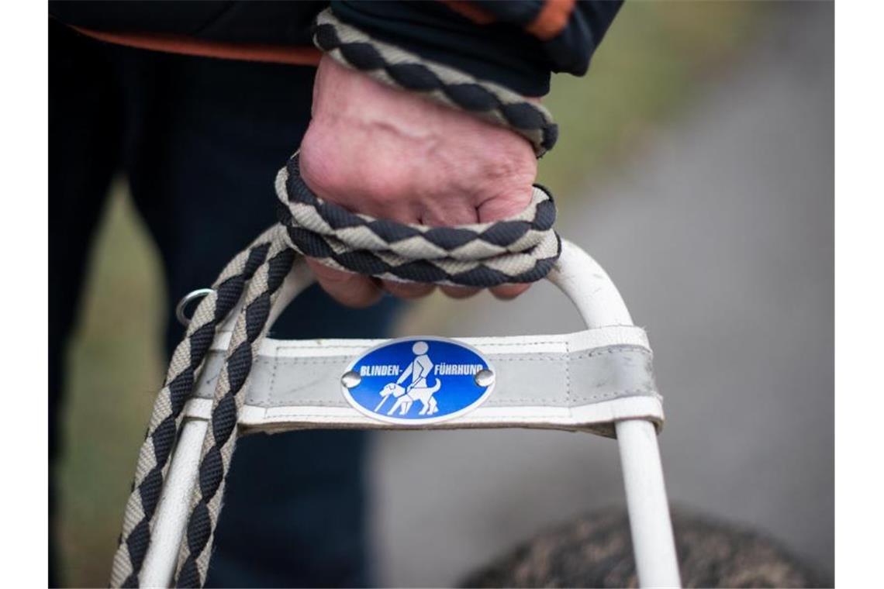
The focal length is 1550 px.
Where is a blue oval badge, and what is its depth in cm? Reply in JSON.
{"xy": [419, 380], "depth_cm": 60.3}
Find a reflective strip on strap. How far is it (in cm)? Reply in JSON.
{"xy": [515, 400], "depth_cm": 59.1}
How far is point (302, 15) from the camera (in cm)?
65.8
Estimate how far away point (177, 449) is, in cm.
60.1
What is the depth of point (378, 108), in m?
0.60
